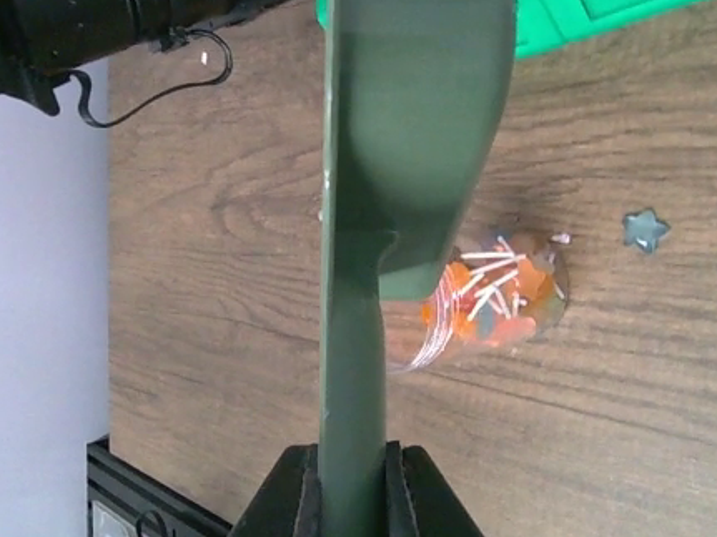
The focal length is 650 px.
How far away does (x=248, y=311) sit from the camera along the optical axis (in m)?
0.55

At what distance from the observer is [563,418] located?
1.184 feet

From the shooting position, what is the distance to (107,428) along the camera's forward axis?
2.646 feet

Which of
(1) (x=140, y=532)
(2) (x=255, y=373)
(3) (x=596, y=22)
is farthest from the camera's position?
(1) (x=140, y=532)

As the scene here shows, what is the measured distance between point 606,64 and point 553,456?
0.700 ft

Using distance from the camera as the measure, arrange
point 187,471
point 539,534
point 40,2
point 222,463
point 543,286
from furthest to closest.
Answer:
point 187,471 → point 222,463 → point 539,534 → point 543,286 → point 40,2

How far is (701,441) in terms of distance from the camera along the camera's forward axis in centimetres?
31.3

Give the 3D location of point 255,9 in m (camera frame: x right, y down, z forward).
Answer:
(-0.052, -0.130, 0.318)

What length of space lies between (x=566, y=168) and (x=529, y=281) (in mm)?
68

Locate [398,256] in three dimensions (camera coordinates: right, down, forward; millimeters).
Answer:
(7, -2, 111)

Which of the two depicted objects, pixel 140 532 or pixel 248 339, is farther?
pixel 140 532

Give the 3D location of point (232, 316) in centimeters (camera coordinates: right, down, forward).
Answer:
(-11.1, 4.2, 56.8)

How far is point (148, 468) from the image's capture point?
683 mm

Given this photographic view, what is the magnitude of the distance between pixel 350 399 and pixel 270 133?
0.46 metres

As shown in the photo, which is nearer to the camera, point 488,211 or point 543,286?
point 543,286

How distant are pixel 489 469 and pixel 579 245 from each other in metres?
0.15

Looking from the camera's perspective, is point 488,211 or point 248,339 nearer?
point 488,211

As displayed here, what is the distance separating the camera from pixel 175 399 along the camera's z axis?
2.097 feet

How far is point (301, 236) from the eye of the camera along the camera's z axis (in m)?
0.50

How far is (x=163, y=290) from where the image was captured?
0.64m

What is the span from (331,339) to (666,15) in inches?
11.74

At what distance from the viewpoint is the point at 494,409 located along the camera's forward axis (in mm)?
391

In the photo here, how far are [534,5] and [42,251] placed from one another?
2.021 feet
